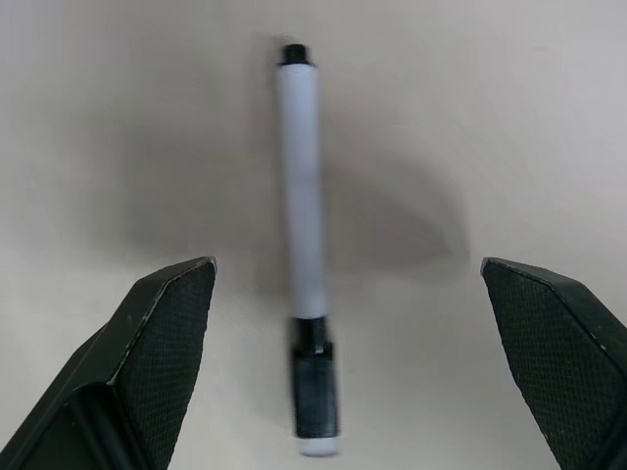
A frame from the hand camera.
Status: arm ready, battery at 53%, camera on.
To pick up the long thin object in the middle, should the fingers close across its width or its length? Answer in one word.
Width
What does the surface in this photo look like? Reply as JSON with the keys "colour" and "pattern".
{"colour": "light grey", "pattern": "plain"}
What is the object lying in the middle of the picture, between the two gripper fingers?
A marker pen
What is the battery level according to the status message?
53%
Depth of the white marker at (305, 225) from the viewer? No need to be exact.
10 centimetres.
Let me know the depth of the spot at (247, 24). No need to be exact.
10 centimetres.
